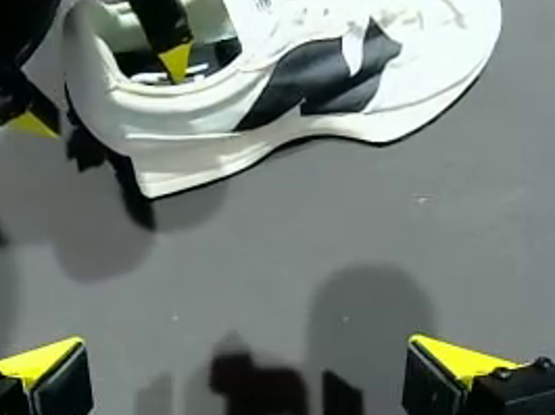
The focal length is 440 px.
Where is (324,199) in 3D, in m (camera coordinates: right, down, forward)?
(0.029, -0.005, 0.271)

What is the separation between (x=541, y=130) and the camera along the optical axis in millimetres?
282

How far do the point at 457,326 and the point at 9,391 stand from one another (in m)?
0.238

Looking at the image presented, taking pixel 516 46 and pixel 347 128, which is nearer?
pixel 347 128

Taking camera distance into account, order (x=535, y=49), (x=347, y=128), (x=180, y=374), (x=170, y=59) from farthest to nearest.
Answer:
(x=535, y=49) > (x=347, y=128) > (x=180, y=374) > (x=170, y=59)

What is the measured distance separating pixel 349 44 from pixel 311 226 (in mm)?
108

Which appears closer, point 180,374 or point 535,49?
point 180,374

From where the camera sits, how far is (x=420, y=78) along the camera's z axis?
254 mm

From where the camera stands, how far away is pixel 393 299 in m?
0.249

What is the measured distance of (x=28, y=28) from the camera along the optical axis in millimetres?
95

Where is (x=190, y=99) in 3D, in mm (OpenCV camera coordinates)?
(-42, -53, 208)

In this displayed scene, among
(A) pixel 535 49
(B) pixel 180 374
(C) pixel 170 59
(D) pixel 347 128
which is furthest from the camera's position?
(A) pixel 535 49

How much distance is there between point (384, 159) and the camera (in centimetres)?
27.9

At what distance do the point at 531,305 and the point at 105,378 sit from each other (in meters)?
0.266

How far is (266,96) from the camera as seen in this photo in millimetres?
221

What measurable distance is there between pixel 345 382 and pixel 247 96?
164 millimetres

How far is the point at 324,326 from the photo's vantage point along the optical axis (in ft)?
0.807

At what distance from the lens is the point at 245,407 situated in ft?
0.760

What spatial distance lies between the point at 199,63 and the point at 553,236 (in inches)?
10.19

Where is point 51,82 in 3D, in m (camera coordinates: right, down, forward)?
(-0.182, -0.101, 0.314)

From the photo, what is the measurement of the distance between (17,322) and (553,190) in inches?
14.77

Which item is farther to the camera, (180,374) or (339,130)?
(339,130)

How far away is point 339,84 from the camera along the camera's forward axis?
0.770ft
